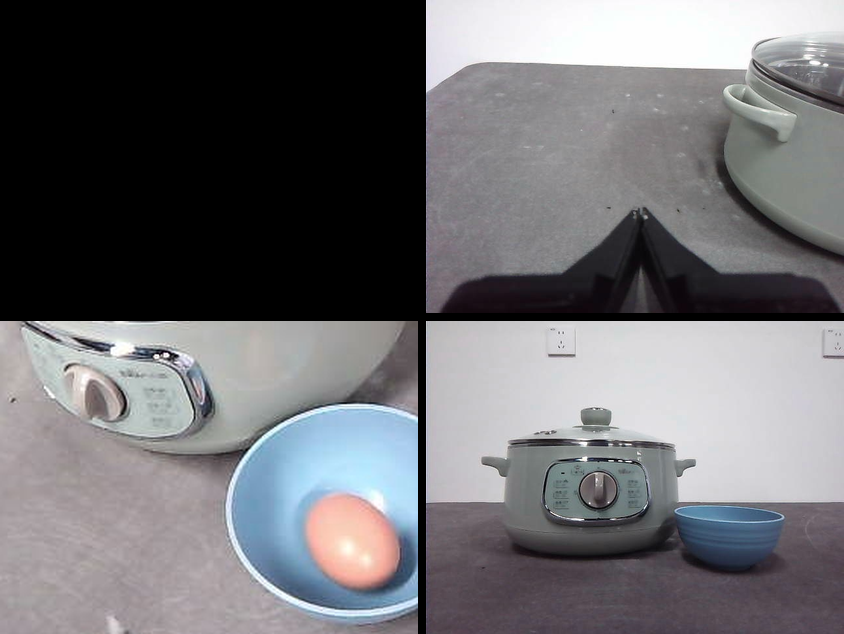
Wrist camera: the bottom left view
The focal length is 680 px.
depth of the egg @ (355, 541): 0.35 meters
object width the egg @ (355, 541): 0.06 meters
